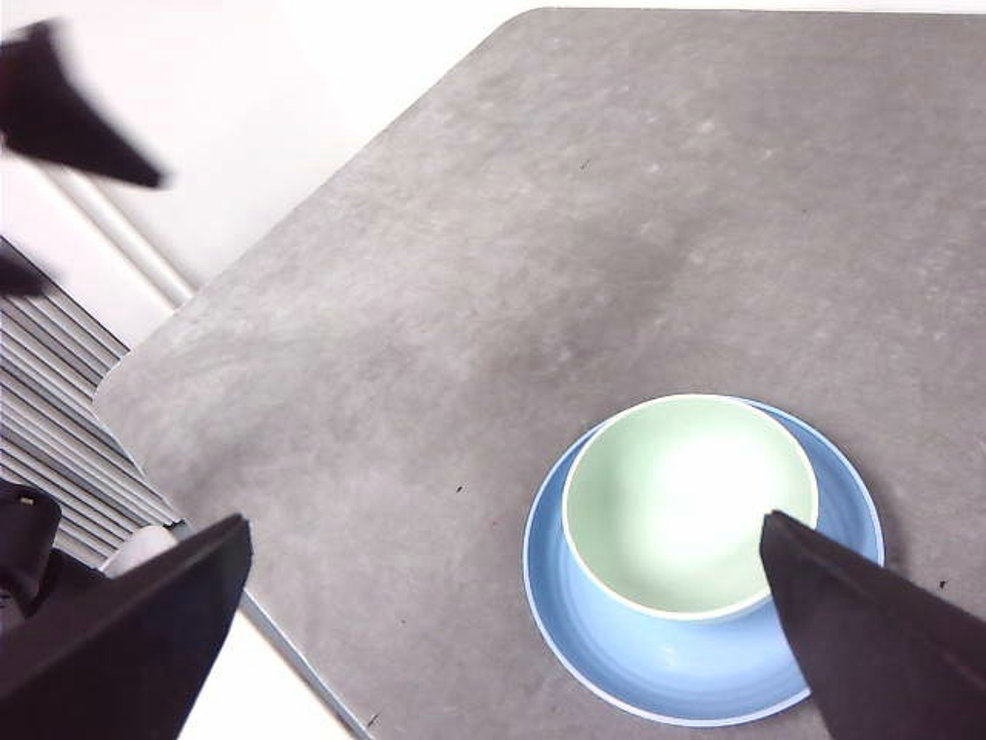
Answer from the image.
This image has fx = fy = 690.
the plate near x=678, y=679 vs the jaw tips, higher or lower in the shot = lower
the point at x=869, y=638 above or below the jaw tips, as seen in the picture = below
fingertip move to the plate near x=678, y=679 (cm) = 9 to the right; 22 down; 18 forward
